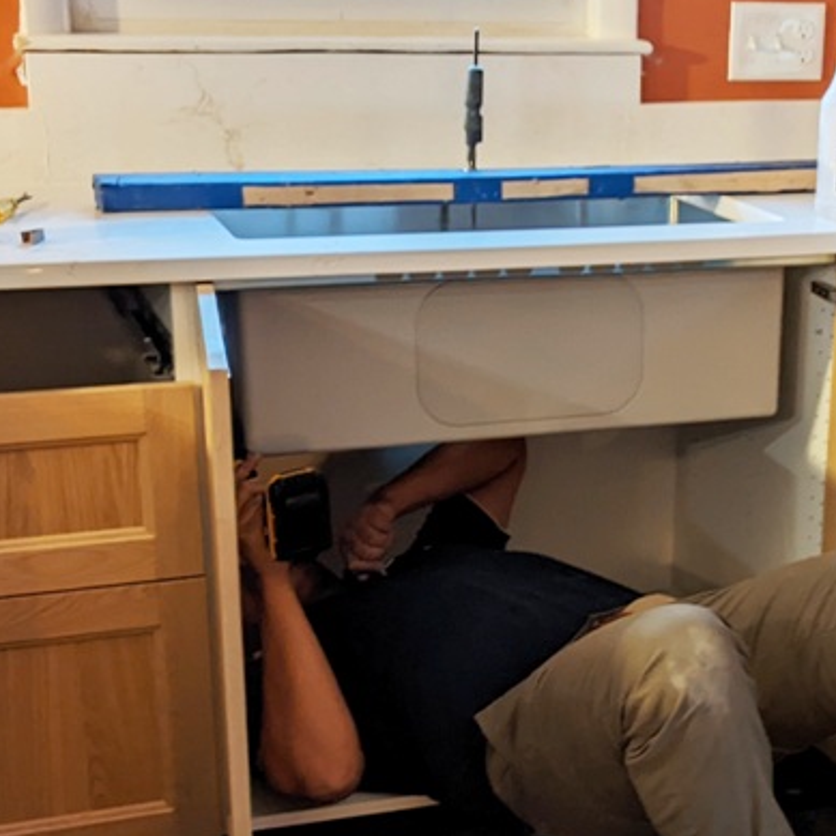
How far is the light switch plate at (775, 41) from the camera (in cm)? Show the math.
Endpoints: (727, 42), (825, 41)
Physical size ~ 14.6 cm
Apparent size = sqrt((825 - 727)**2 + (42 - 41)**2) = 98 px
Focal length ~ 1530 px
Distance = focal length * physical size / apparent size = 1530 * 14.6 / 98 = 227.9 cm
